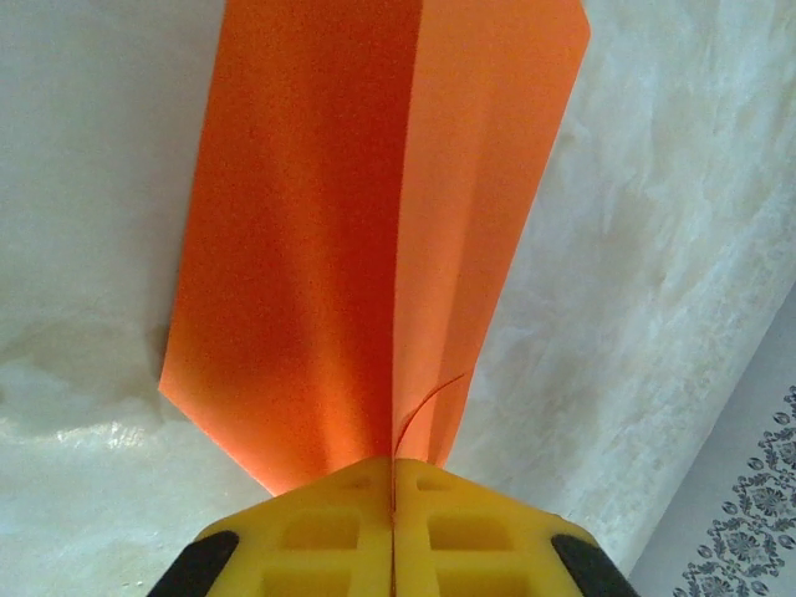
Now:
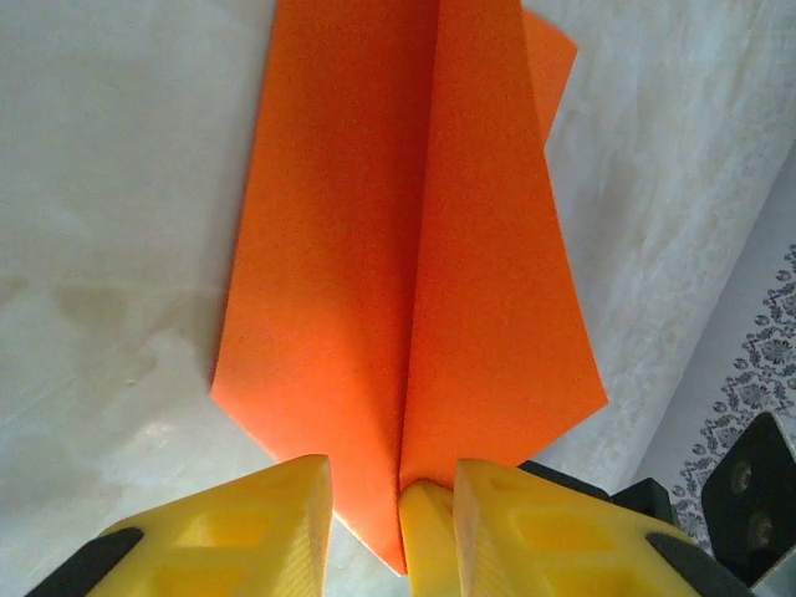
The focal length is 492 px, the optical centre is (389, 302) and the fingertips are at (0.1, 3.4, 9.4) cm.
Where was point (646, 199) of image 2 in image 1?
[664, 236]
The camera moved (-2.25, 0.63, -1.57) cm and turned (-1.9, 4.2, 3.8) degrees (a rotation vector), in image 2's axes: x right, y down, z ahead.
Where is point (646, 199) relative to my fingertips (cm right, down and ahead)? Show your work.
Same point in image 1: (664, 236)
Lens distortion: small
With the camera's turn undone = (664, 236) rotated by (1.9, -4.2, -3.8) degrees = (615, 206)
Parallax in x = 615 − 646 = -31 px
Pixels from centre = 615 − 389 = 226 px
Depth = (focal length × move right − pixels from centre × move ahead) / parallax = (492 × (-2.25) − 226 × (-1.57)) / (-31) = (-1107 − (-354.82)) / (-31) = -752.18 / (-31) = 24.3 cm
Right of the camera ≈ 12.8 cm
Down from the camera ≈ -5.2 cm
From the fingertips = (right, down, depth) − fingertips = (12.8, -5.2, 24.3) − (0.1, 3.4, 9.4) = (12.7, -8.6, 14.9) cm
Would closing now pinch that exact spot? no
